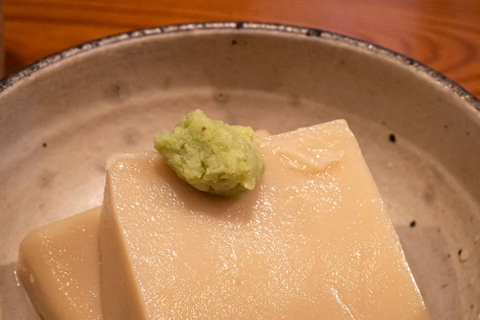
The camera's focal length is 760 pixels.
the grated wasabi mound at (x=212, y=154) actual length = 2 cm
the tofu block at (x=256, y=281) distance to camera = 12 cm
